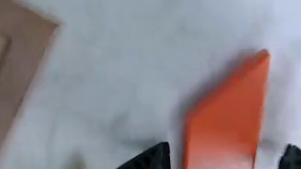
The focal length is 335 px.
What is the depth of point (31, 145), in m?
0.122
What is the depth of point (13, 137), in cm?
12.0
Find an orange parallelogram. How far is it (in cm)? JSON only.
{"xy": [223, 144], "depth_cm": 11.6}
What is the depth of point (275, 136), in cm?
12.2
